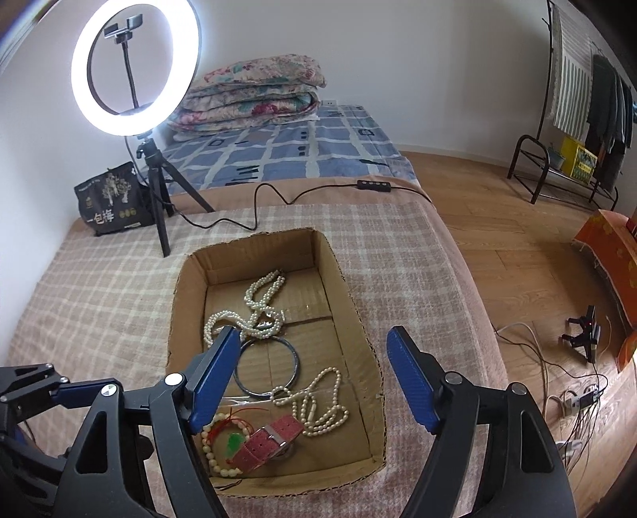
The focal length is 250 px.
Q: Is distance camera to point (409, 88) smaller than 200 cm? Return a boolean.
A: true
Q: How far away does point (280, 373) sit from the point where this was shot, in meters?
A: 0.230 m
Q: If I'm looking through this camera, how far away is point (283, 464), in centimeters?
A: 16.5 cm
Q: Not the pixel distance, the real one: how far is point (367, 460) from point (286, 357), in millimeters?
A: 134 mm
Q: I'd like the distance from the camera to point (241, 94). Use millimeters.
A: 828 mm
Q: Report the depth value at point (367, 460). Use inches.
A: 6.4 in
